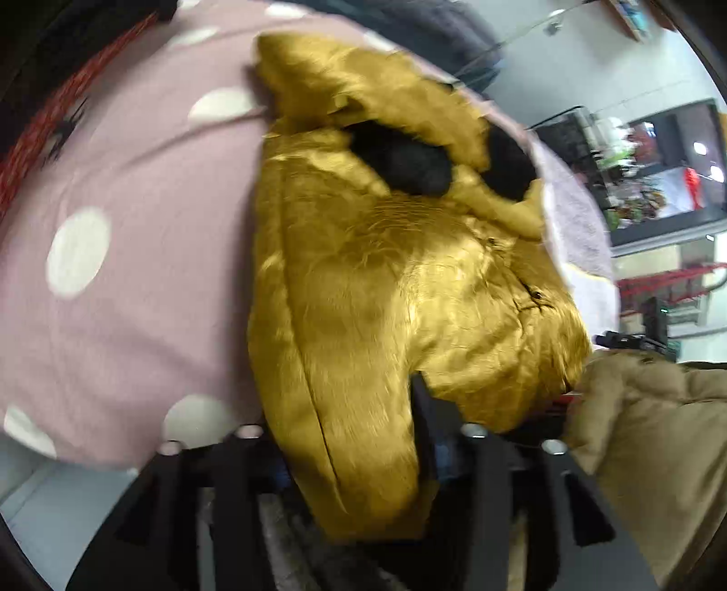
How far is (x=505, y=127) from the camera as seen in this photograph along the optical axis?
0.508 meters

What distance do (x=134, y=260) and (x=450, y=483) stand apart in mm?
249

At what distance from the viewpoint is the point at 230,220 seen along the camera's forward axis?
0.702ft

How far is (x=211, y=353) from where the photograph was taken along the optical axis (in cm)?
18.7

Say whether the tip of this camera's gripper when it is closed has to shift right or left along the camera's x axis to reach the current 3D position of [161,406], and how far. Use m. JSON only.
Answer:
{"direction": "left", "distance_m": 0.150}

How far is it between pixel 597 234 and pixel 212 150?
3.338 feet

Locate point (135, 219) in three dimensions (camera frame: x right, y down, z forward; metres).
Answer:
(-0.192, -0.073, 0.170)

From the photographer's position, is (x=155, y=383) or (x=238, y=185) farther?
(x=238, y=185)

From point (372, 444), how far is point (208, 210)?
225mm

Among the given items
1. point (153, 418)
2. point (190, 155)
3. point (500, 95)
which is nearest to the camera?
point (153, 418)

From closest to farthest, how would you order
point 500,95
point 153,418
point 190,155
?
1. point 153,418
2. point 190,155
3. point 500,95

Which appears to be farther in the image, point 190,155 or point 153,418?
point 190,155

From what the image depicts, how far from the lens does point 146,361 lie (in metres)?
0.163

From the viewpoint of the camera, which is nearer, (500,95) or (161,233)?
(161,233)

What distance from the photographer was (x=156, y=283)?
0.579 ft

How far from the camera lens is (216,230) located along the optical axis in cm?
20.7

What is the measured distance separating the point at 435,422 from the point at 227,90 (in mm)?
365

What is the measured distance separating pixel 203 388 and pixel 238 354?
39mm

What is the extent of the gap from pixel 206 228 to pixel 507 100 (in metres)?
1.657

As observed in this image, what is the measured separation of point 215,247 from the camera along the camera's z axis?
205 millimetres

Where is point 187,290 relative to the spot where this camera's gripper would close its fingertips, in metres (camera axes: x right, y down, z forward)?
(-0.137, -0.047, 0.058)

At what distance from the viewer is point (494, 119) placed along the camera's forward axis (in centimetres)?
48.5

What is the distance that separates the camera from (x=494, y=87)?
103.8cm

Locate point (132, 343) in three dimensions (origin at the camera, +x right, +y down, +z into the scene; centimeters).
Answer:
(-17.7, 2.8, 16.0)

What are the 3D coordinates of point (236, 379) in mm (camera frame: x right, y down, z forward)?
(-97, 57, 194)

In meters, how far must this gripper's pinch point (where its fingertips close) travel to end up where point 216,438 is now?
0.132

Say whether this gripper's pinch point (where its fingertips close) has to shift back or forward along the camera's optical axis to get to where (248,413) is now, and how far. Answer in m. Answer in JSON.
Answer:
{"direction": "forward", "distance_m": 0.063}
